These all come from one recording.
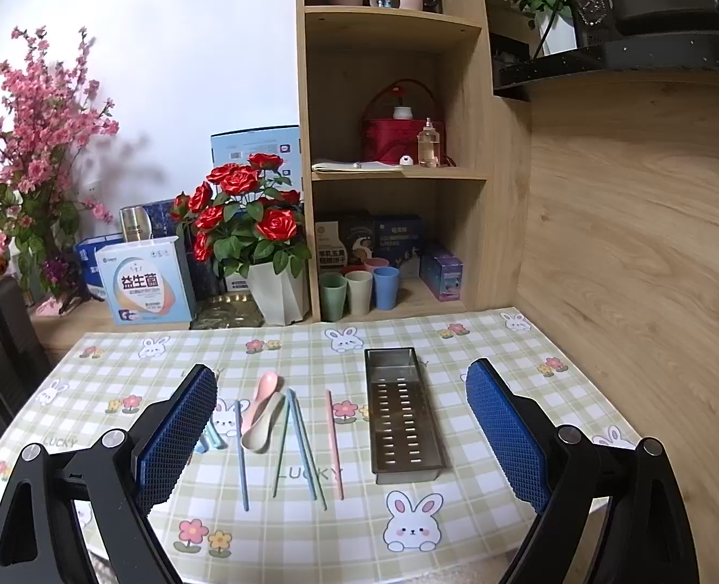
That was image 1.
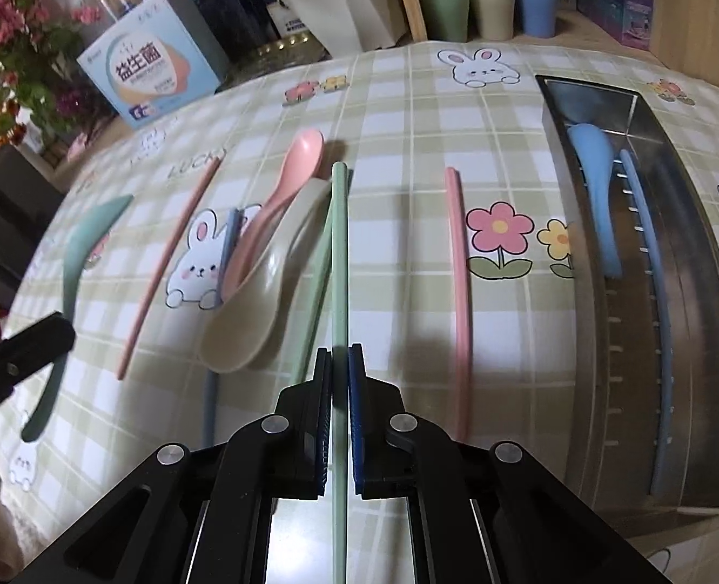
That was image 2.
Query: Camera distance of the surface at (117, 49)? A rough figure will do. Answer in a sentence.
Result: Its depth is about 371 mm.
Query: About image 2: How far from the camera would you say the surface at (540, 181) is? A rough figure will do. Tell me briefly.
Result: Close to 191 mm.
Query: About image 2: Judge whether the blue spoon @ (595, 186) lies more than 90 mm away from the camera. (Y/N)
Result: Y
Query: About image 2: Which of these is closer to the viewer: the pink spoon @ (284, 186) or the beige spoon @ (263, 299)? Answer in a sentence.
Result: That would be the beige spoon.
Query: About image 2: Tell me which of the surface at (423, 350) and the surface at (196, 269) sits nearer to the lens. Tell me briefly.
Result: The surface at (423, 350), I think.
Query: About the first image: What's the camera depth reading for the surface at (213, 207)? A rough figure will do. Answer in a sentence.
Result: The surface at (213, 207) sits about 623 mm away.
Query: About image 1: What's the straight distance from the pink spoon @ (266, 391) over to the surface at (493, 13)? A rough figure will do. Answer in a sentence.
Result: It comes to 1309 mm.
